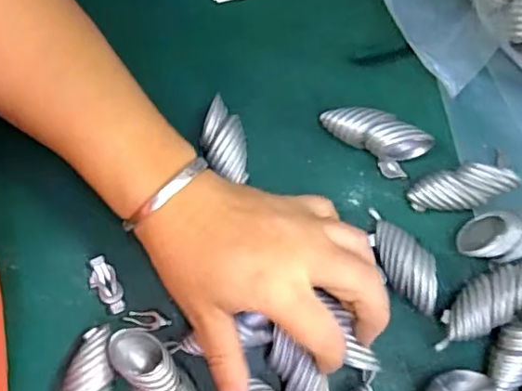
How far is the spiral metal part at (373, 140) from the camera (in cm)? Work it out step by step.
Opposite edges: (322, 112), (406, 176)
True size ~ 6.6 cm
Size in pixels = sqrt((406 - 322)**2 + (176 - 112)**2) = 106 px
Focal length ~ 570 px
Distance from the camera = focal length * true size / size in pixels = 570 * 6.6 / 106 = 35.5 cm
